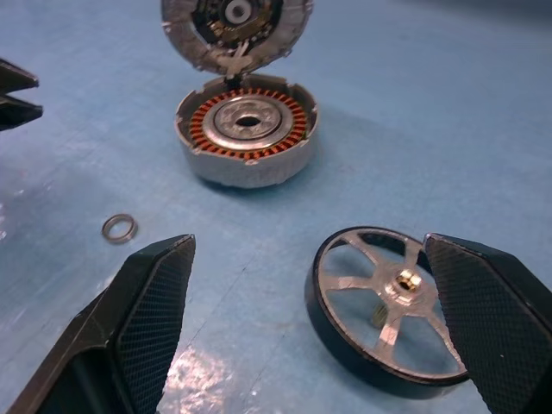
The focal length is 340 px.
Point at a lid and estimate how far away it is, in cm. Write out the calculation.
Location: (228, 38)
Edge pixels: (169, 38), (297, 38)
Size in the image = 297 − 169 = 128 px
Real size ≈ 8.2 cm
Distance = focal length × real size ÷ size in the image = 340 × 8.2 ÷ 128 = 21.8 cm
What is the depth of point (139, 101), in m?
0.286
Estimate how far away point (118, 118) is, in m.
0.273
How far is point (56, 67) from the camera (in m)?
0.317
